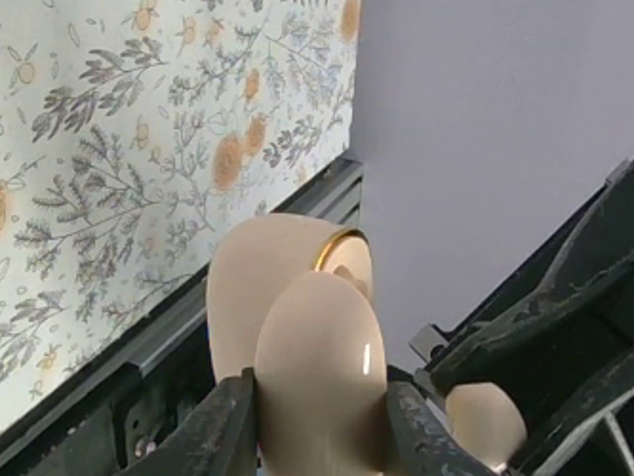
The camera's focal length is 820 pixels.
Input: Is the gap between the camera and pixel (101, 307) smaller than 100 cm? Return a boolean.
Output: true
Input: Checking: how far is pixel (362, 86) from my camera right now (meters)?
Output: about 0.786 m
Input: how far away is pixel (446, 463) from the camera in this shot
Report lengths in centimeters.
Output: about 9.8 cm
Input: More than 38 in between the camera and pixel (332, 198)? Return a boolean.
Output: false
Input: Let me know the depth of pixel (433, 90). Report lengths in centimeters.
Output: about 76.3 cm
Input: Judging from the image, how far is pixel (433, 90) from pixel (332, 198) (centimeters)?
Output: about 13.7 cm
